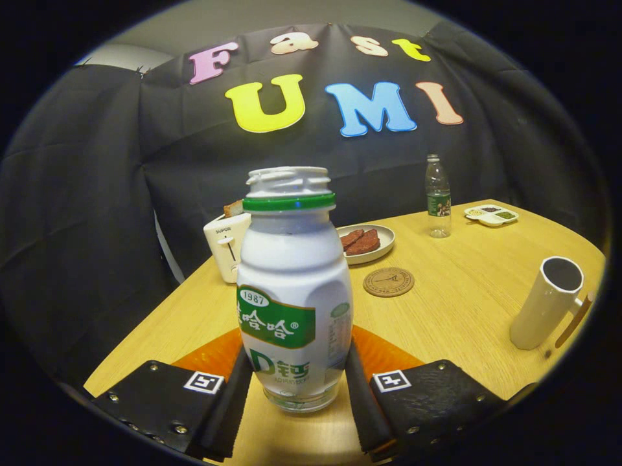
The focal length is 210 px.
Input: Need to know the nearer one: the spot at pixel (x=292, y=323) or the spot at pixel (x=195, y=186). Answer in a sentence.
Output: The spot at pixel (x=292, y=323) is the nearer one.
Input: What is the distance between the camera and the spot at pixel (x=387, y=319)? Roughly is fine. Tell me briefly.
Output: Roughly 23cm.
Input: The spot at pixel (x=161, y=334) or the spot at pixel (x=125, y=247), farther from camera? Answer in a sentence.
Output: I'd go with the spot at pixel (x=125, y=247).
